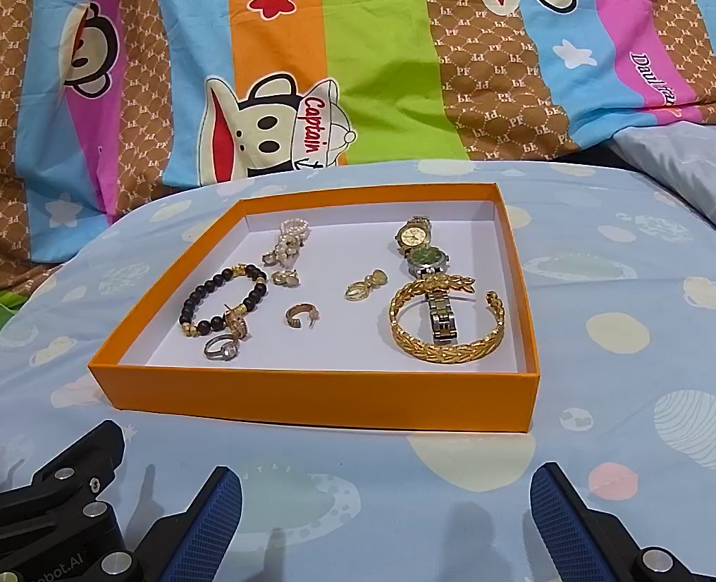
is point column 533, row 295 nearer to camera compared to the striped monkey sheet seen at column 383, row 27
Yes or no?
yes
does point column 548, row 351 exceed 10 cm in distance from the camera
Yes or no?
yes
